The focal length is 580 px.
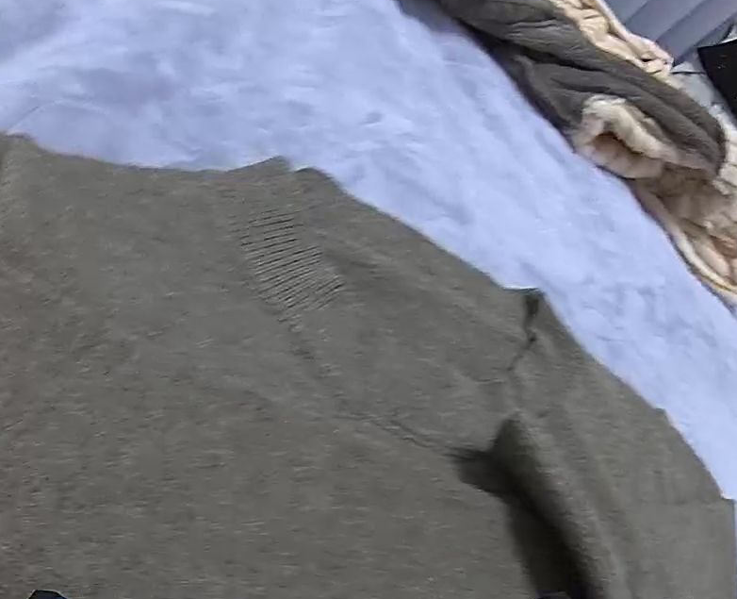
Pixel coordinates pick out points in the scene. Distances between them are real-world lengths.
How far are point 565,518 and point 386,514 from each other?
0.073m

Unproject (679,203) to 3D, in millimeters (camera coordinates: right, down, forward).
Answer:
(299, -107, 504)

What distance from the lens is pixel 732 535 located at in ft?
0.927

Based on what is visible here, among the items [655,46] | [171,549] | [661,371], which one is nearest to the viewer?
[171,549]

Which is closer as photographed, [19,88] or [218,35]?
[19,88]

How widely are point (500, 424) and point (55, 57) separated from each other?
0.224 m

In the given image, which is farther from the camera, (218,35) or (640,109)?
(640,109)

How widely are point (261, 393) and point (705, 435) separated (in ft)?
1.001

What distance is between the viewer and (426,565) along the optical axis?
162 millimetres

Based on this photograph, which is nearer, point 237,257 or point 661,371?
point 237,257

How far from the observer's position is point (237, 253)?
0.603 feet

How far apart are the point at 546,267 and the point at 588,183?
145mm

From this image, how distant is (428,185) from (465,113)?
0.390 ft

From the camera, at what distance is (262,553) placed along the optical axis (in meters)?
0.137

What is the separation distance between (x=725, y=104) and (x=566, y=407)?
1.708 metres

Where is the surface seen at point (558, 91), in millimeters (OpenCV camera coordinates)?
(153, -173, 433)

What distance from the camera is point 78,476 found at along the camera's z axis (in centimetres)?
12.0

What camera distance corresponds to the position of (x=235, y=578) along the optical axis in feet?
0.424

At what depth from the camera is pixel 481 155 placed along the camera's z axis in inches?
13.13

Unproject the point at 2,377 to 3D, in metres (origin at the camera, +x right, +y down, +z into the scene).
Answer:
(-0.088, 0.015, 0.120)

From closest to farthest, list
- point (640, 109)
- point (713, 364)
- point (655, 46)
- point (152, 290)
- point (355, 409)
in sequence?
point (152, 290) → point (355, 409) → point (713, 364) → point (640, 109) → point (655, 46)

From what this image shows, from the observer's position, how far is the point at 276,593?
0.436ft

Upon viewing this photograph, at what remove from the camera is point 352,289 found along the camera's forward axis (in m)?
0.205
